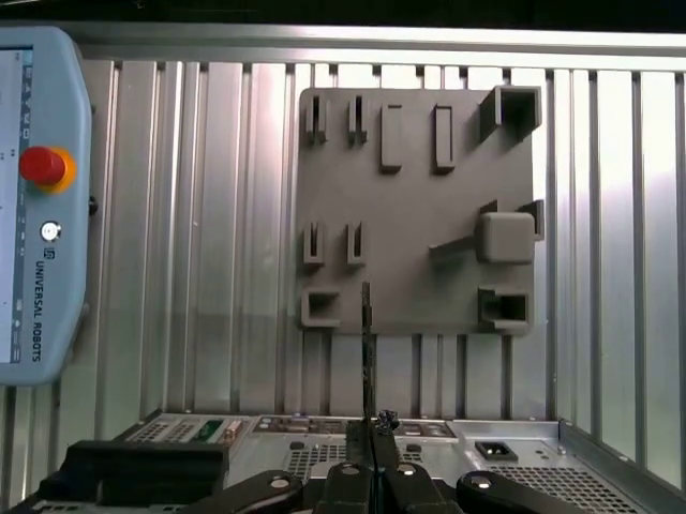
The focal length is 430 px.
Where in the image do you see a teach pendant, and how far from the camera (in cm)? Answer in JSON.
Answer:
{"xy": [32, 213], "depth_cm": 33.6}

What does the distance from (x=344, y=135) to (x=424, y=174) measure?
0.257 ft

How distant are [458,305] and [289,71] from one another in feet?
0.850

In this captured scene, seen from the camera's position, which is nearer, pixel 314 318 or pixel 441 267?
pixel 314 318

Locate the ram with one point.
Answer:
(367, 342)

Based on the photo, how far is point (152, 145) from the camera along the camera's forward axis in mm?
381

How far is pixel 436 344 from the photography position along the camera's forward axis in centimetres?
37.3

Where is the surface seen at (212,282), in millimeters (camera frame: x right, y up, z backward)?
(-114, -17, -375)

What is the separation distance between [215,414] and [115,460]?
0.463ft

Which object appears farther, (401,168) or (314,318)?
(401,168)

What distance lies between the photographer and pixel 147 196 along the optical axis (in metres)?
0.377

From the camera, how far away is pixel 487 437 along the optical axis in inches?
13.93

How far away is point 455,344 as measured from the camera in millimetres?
373

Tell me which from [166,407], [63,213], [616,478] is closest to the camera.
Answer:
[616,478]

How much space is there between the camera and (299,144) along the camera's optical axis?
37.5cm

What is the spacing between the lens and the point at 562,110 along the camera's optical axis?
383 millimetres

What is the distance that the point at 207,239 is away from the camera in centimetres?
37.7

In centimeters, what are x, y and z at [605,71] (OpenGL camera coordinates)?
(24.2, 17.6, -38.5)

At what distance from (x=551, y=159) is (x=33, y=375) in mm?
471
